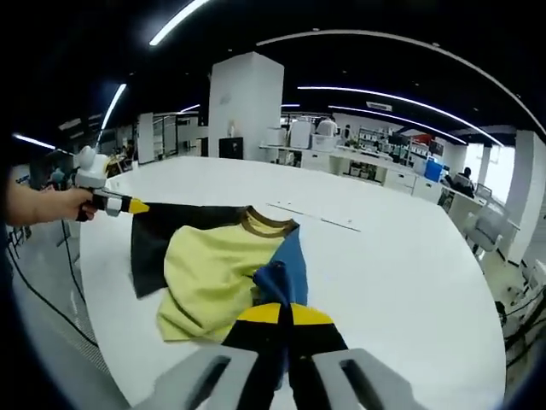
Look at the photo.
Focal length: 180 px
In this image, the depth of the surface at column 197, row 262 is roughly 0.286 meters.
The surface at column 349, row 112 and the surface at column 270, row 107 are 4.261 meters apart.
Taking depth into account, the surface at column 261, row 97 and the surface at column 373, row 197 are 2.695 meters apart.
In camera coordinates, the surface at column 250, row 244 has a depth of 0.359 meters.
Depth comparison of the surface at column 349, row 112 and the surface at column 373, row 197: the farther is the surface at column 349, row 112.
Checking the surface at column 261, row 97 against the surface at column 354, row 313, the farther from the camera turns out to be the surface at column 261, row 97.
The scene depth at the surface at column 270, row 107 is 2.723 meters.
